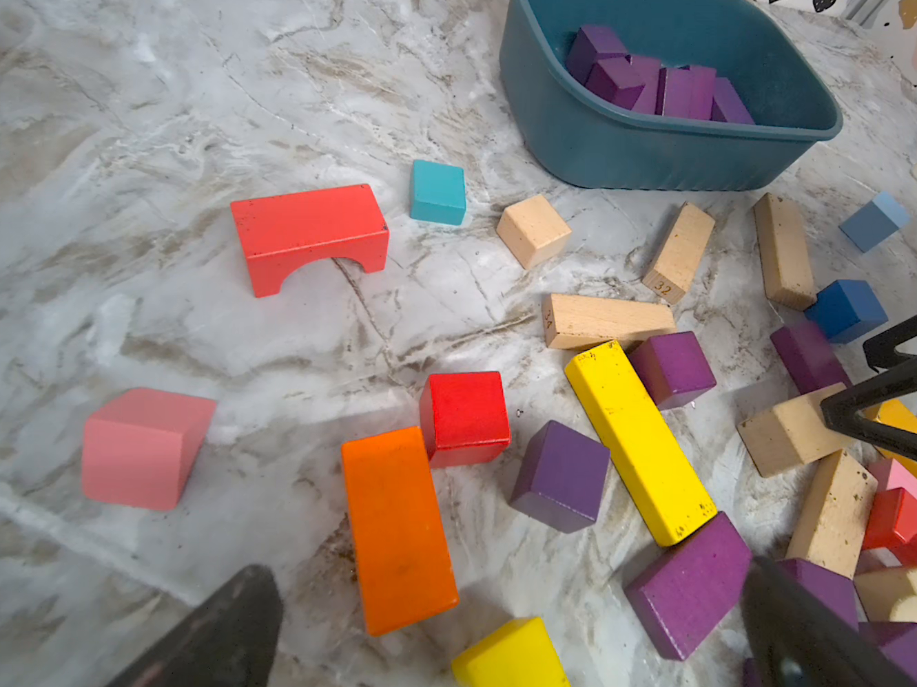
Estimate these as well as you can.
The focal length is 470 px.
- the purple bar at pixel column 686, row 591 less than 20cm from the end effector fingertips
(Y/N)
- Y
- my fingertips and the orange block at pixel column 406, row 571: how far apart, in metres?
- Approx. 0.066m
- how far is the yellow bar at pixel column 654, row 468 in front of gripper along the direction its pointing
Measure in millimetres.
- Approx. 97mm
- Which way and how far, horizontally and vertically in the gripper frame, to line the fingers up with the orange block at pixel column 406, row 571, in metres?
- Left by 0.034m; down by 0.045m
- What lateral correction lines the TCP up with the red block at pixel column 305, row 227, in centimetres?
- Left by 8.6cm
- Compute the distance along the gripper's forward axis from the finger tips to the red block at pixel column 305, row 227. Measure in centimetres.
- Approx. 12.6cm
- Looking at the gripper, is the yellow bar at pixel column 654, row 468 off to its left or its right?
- Right
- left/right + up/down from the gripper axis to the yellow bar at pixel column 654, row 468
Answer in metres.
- Right by 0.064m; down by 0.064m
